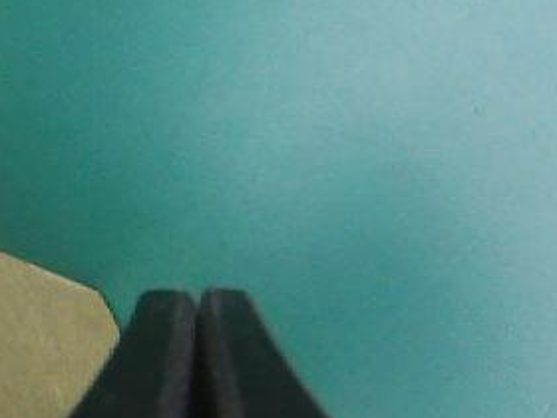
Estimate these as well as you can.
Prompt: Estimate the distance between the camera and the spot at pixel (132,42).
Response: The camera is 28.3 centimetres from the spot at pixel (132,42).

Prompt: How far away from the viewer does the spot at pixel (367,64) sit?
Response: About 27.6 centimetres.

Prompt: depth of the spot at pixel (293,40)
Response: Approximately 27.9 centimetres.

Prompt: Looking at this photo, what's the depth of the spot at pixel (279,323)?
Response: Maybe 28.0 centimetres.

Prompt: Please tell me the depth of the spot at pixel (148,156) as seen from the camera.
Response: Roughly 28.3 centimetres from the viewpoint.

Prompt: Tell me how far into the scene the spot at pixel (150,229) sits, measured from the camera.
Response: Estimated at 28.3 centimetres.

